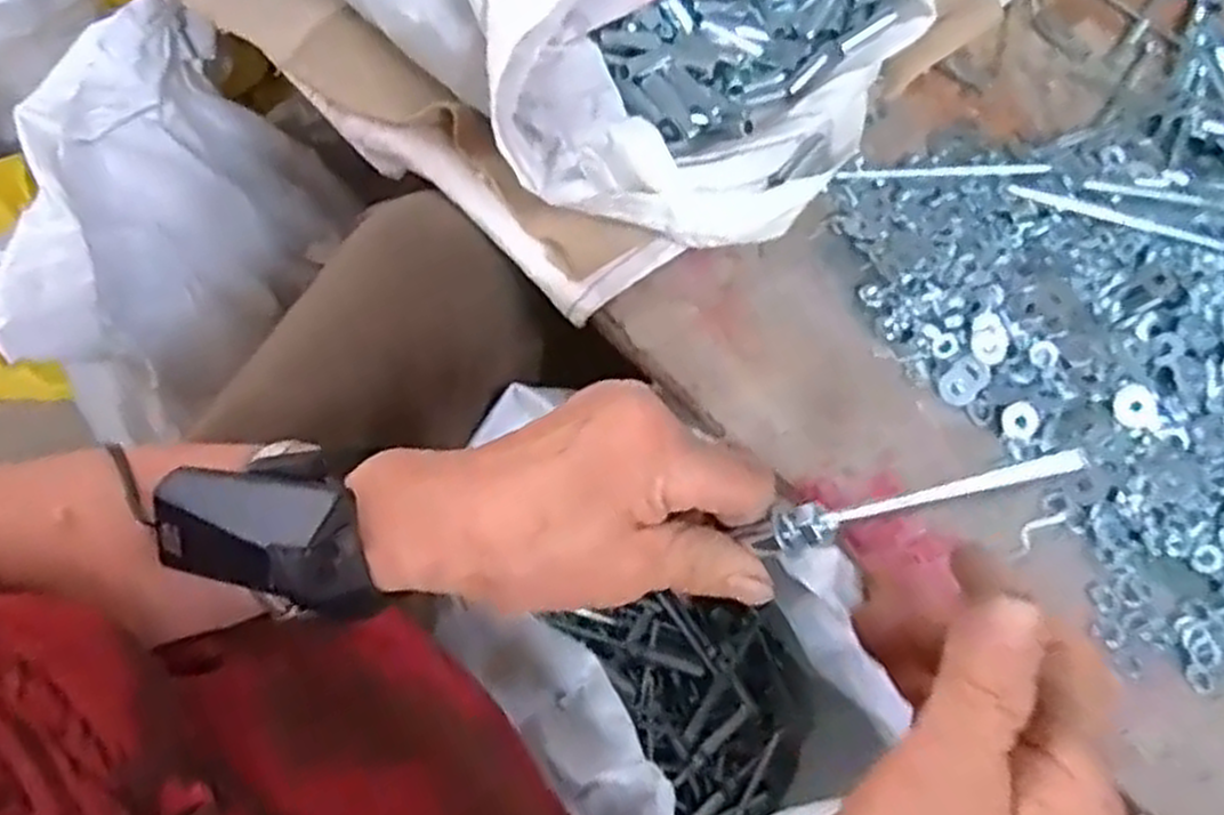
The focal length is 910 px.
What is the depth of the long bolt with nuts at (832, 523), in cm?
29.1
